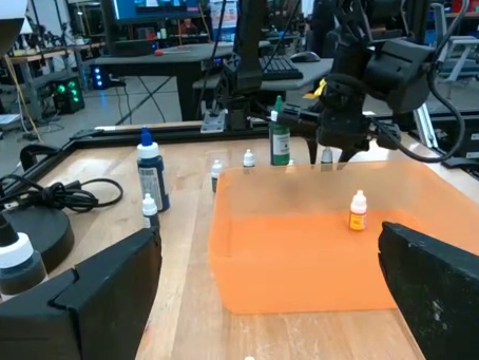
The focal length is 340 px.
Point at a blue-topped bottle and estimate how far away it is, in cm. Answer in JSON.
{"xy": [150, 159], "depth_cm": 44.7}
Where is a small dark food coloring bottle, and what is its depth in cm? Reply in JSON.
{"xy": [18, 269], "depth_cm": 24.5}
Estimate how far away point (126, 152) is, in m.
0.697
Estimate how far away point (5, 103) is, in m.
3.633
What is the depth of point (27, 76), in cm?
325.8
